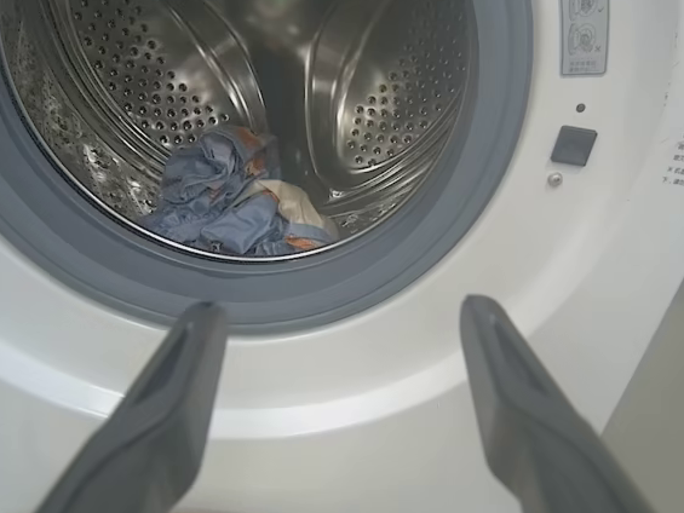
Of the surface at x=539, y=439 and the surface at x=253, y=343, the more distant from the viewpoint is the surface at x=253, y=343.
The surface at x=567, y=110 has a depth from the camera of 320 millimeters.
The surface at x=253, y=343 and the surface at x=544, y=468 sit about 341 millimeters from each other.
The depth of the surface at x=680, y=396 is 824 millimeters.
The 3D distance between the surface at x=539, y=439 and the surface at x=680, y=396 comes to 887 millimeters.
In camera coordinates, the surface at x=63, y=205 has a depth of 388 millimeters.
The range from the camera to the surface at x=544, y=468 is 74 millimeters.
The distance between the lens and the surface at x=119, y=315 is 388 millimeters.
